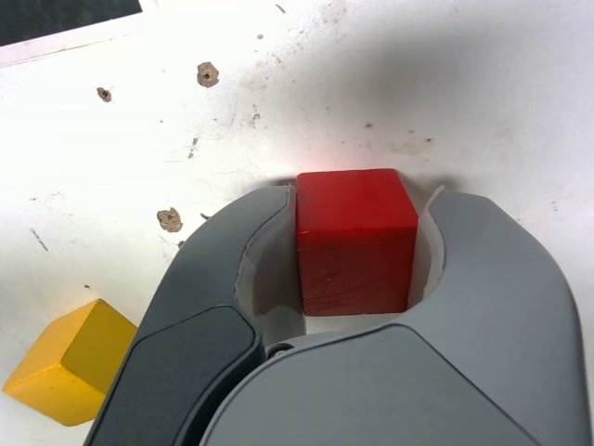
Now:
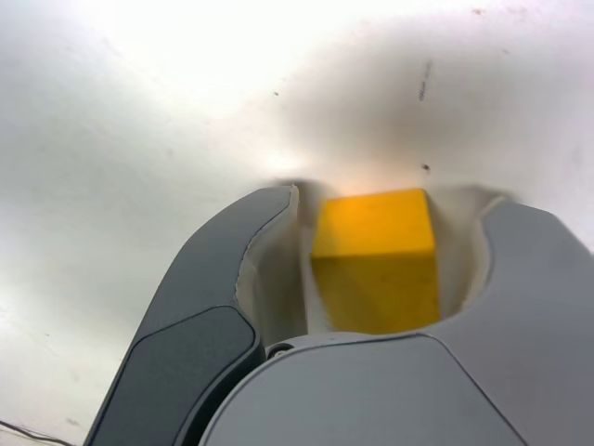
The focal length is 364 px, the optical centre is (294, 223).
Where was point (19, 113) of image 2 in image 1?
out of view
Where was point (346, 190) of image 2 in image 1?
[51, 313]
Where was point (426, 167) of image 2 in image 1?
[88, 288]
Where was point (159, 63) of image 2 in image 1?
out of view
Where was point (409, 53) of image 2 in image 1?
[17, 230]
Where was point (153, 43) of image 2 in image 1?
out of view
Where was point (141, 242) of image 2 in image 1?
out of view
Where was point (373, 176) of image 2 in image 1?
[60, 301]
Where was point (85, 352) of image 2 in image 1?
out of view
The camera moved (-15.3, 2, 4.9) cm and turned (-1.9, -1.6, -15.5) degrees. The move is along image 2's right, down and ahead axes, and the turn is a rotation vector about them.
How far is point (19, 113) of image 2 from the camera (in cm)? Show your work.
Same point in image 1: out of view, so can't triangulate
Depth by eye ≈ 15.7 cm
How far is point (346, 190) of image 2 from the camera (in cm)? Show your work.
Same point in image 1: (51, 313)
Lens distortion: small
Corrected for the turn = (51, 313) rotated by (1.9, 1.6, 15.5) degrees = (53, 234)
Shift in x = 53 - 346 = -293 px
Pixels from centre = 53 - 294 = -241 px
Depth = (focal length · move right - pixels from centre · move ahead) / shift = (364 · (-15.3) - (-241) · 4.9) / (-293) = (-5569.2 - (-1180.9)) / (-293) = -4388.3 / (-293) = 15.0 cm
